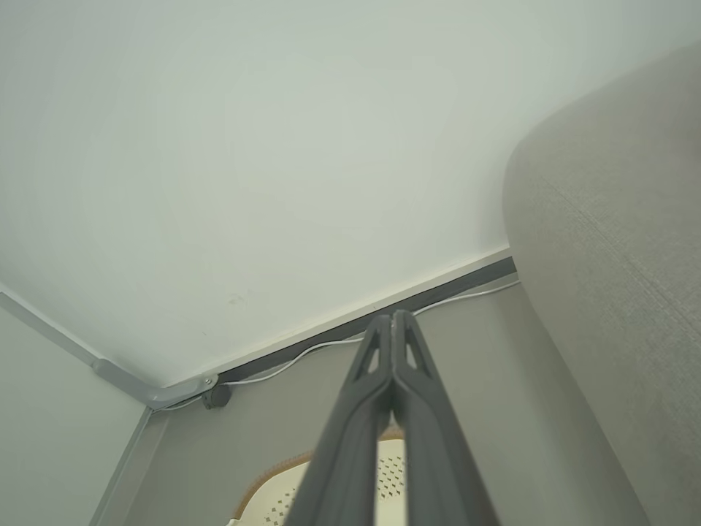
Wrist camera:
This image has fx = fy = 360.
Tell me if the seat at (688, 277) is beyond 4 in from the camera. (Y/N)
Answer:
Y
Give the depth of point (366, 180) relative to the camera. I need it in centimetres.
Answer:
About 65.4 cm
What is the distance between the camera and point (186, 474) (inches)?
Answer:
About 31.6 in
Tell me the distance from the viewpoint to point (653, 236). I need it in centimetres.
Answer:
About 22.1 cm
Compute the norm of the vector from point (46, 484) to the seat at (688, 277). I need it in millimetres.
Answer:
About 1040 mm
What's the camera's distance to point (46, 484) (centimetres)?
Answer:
About 70.5 cm
